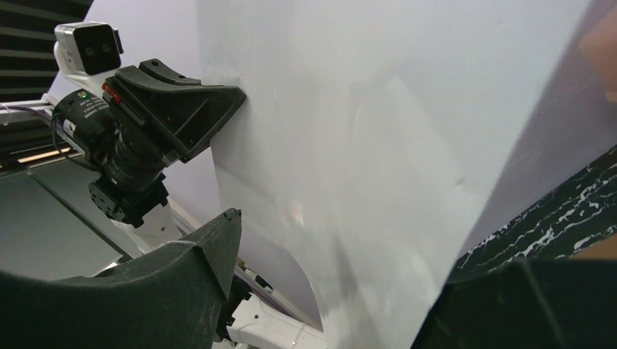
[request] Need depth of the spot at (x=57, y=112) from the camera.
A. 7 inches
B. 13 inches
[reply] B.
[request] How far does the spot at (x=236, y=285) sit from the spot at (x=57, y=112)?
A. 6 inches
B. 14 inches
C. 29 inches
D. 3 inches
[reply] B.
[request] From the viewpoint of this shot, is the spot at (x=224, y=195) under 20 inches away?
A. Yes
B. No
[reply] A.
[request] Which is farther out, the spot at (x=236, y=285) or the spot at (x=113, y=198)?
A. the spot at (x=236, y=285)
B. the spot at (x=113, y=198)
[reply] A.
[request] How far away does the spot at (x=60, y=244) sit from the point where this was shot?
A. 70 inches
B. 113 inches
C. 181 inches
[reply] A.
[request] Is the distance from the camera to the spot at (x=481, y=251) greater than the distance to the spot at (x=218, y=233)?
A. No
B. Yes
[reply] B.
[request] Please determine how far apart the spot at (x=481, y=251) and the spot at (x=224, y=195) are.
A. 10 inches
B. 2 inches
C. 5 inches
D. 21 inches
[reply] D.
